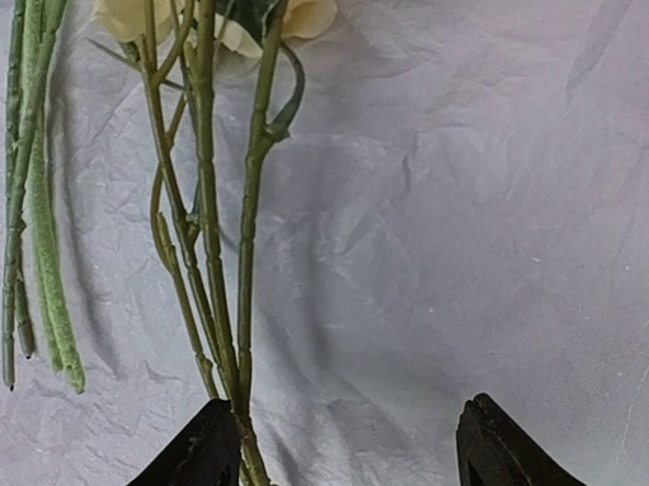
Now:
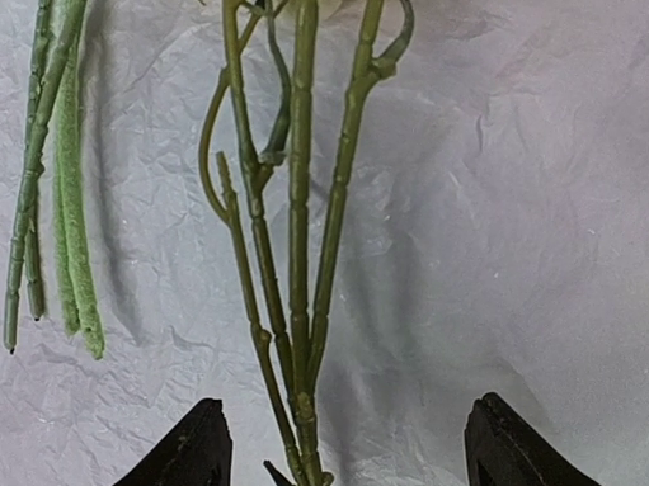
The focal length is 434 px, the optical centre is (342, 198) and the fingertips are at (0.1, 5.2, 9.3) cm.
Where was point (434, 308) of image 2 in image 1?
[373, 344]
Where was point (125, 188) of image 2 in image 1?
[94, 236]
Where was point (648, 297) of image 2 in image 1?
[604, 320]
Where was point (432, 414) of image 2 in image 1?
[383, 441]
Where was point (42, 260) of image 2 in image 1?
[29, 303]
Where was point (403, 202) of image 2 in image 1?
[334, 244]
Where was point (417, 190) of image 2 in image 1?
[347, 232]
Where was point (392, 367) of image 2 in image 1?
[341, 398]
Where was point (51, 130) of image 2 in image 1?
[27, 190]
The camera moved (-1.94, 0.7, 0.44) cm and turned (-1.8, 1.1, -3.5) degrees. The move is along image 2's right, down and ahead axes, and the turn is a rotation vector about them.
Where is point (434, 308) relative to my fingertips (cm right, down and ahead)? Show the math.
In image 1: (373, 344)
Lens distortion: small
With the camera's turn undone = (373, 344) rotated by (1.8, -1.1, 3.5) degrees = (356, 330)
Disparity in x = 356 - 434 = -78 px
Pixels from centre = 356 - 342 = 14 px
Depth = (focal length * move right - pixels from centre * move ahead) / disparity = (434 * (-1.94) - 14 * 0.44) / (-78) = (-841.96 - 6.16) / (-78) = -848.12 / (-78) = 10.9 cm
Right of the camera: about 2.4 cm
Down from the camera: about 2.9 cm
Offset = (right, down, depth) - fingertips = (2.4, 2.9, 10.9) - (0.1, 5.2, 9.3) = (2.3, -2.3, 1.6) cm
Is that point where the fingertips would close? no
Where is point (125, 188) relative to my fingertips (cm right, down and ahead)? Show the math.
In image 1: (94, 236)
Lens distortion: too large to triangulate
Depth by eye: about 12.6 cm
Right of the camera: about -6.9 cm
Down from the camera: about -0.3 cm
Offset = (right, down, depth) - fingertips = (-6.9, -0.3, 12.6) - (0.1, 5.2, 9.3) = (-7.0, -5.5, 3.3) cm
Is that point where the fingertips would close? no
